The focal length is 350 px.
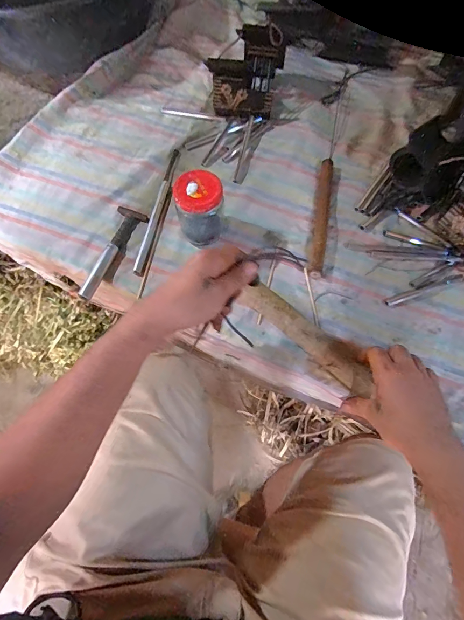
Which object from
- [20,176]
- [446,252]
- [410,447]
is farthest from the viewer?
[20,176]

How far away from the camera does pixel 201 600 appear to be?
15.15 inches

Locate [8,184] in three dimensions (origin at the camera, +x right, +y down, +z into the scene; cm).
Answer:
(-36.3, -20.4, 57.5)

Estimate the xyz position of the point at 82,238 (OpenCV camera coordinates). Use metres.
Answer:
(-0.227, -0.108, 0.535)

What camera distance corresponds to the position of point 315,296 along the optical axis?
0.506 meters

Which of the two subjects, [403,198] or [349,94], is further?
[349,94]

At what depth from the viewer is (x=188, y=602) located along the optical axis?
1.260 feet

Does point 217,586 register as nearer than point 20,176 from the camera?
Yes

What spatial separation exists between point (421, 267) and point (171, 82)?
1.842 feet

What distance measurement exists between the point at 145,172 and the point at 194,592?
0.584 meters

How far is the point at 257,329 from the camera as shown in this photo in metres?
0.487

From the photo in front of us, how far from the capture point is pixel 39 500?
0.982 ft

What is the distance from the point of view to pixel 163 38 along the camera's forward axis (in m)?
0.697

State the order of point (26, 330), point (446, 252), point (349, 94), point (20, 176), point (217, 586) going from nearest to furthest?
point (217, 586) < point (446, 252) < point (20, 176) < point (349, 94) < point (26, 330)

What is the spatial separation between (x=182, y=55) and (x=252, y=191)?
1.191 feet

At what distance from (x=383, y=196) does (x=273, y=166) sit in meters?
0.182

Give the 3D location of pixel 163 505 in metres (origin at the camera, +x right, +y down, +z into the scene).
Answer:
(-0.087, 0.247, 0.446)

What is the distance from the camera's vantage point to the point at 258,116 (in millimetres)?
603

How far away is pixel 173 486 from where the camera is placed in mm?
461

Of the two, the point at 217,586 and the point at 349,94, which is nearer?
the point at 217,586

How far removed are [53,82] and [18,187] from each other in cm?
22.5

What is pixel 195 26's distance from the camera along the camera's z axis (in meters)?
0.710

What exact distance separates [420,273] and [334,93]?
1.239 ft
